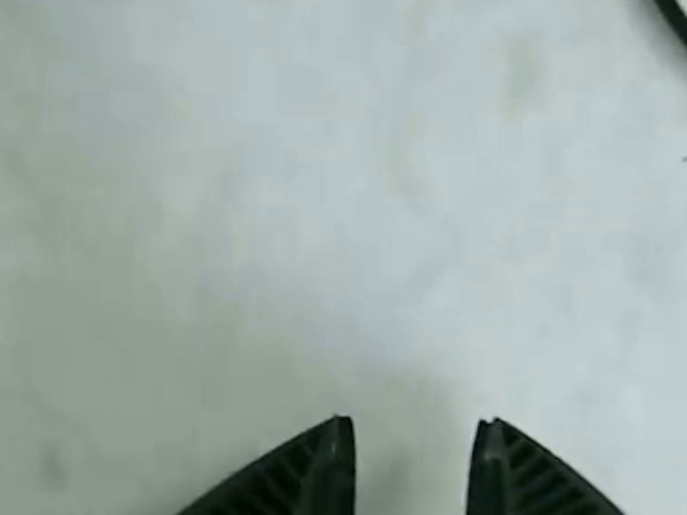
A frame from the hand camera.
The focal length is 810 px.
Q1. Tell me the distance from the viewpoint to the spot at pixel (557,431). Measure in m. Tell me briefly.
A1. 0.156 meters or so.

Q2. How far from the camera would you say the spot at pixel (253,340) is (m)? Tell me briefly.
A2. 0.160 meters, roughly.

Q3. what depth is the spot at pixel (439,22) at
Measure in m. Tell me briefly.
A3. Maybe 0.169 meters.

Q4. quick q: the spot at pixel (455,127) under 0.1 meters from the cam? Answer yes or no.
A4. No.

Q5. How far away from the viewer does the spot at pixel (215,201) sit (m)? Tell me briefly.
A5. Approximately 0.164 meters.

